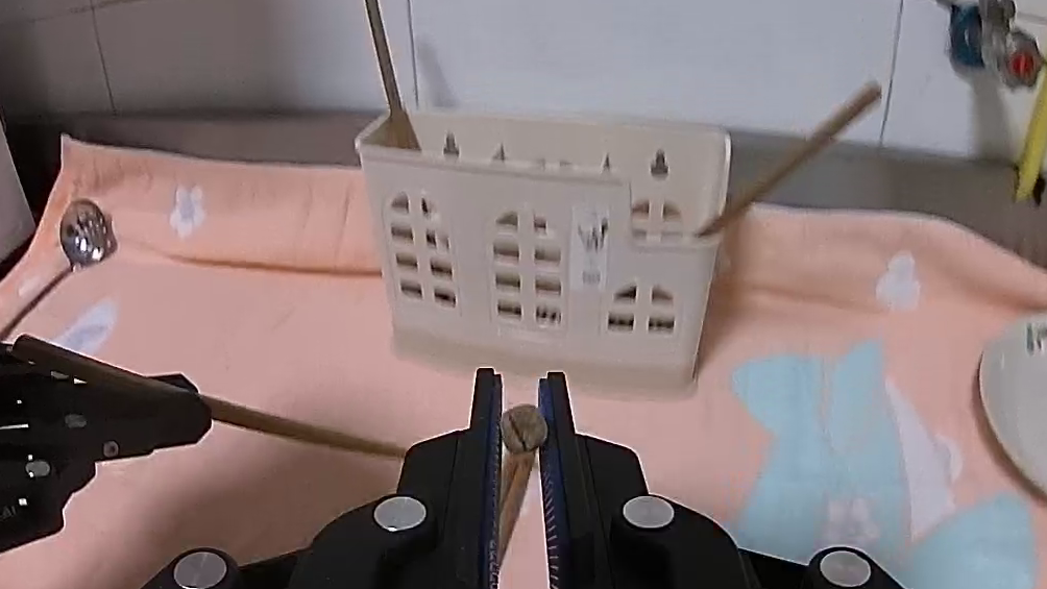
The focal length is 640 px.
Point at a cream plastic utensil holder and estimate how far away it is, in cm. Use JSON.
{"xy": [533, 242], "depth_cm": 32.4}
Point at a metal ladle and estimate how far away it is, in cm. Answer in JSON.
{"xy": [87, 232], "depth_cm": 50.2}
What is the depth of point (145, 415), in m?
0.168
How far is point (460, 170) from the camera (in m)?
0.314
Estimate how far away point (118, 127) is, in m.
0.507
